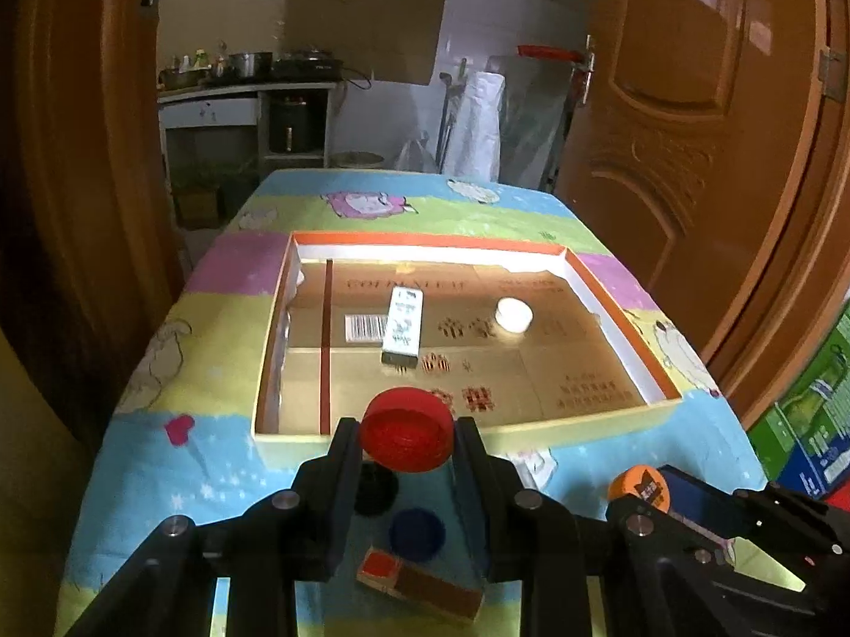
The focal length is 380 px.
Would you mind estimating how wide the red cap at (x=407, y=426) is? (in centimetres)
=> 2.9 centimetres.
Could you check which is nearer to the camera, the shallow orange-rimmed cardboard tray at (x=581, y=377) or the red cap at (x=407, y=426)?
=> The red cap.
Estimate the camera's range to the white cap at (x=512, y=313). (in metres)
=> 0.304 metres.
